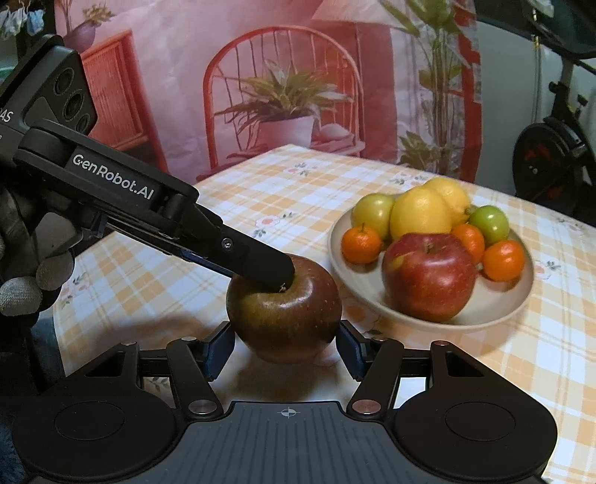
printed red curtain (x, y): [283, 93]
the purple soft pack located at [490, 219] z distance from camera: purple soft pack not found
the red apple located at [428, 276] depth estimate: 6 inches
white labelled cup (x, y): not in the image
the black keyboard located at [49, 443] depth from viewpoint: no black keyboard in this image
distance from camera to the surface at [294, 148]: 24 inches
